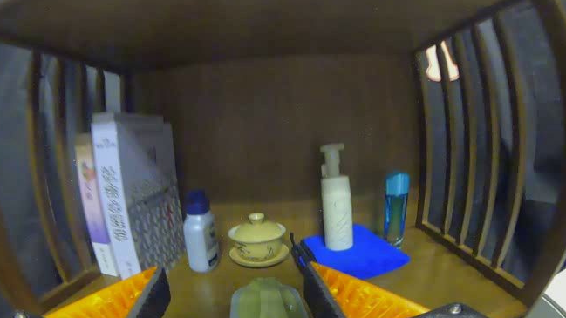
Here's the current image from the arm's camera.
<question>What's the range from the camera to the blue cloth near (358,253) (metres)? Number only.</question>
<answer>0.381</answer>
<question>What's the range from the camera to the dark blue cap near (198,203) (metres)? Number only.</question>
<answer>0.354</answer>
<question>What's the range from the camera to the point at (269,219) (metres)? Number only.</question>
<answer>0.485</answer>
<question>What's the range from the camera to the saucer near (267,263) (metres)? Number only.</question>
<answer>0.377</answer>
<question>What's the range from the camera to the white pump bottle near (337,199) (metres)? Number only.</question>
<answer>0.403</answer>
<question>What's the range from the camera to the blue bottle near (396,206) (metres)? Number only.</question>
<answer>0.394</answer>
